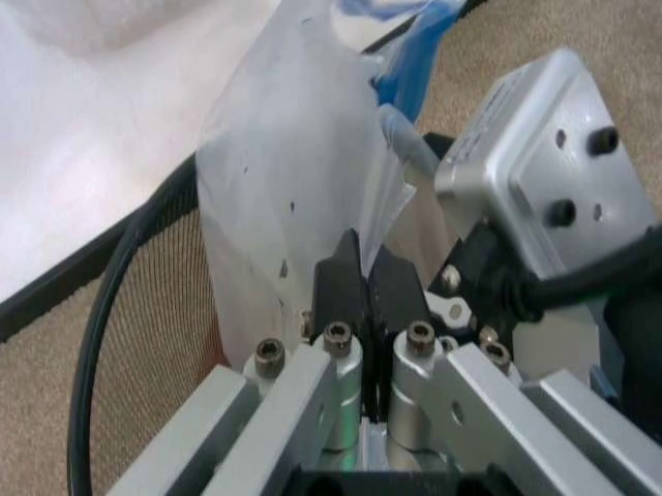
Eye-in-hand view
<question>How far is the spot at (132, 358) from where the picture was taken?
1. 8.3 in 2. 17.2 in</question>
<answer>2. 17.2 in</answer>
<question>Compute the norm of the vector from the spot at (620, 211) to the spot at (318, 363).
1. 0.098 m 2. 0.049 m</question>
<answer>1. 0.098 m</answer>
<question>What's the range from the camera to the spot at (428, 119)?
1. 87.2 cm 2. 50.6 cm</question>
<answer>2. 50.6 cm</answer>
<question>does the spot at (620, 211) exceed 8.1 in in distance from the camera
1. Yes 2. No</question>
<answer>2. No</answer>
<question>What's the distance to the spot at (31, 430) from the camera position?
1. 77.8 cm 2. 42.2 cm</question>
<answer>2. 42.2 cm</answer>
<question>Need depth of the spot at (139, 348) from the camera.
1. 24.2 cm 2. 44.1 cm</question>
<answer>2. 44.1 cm</answer>
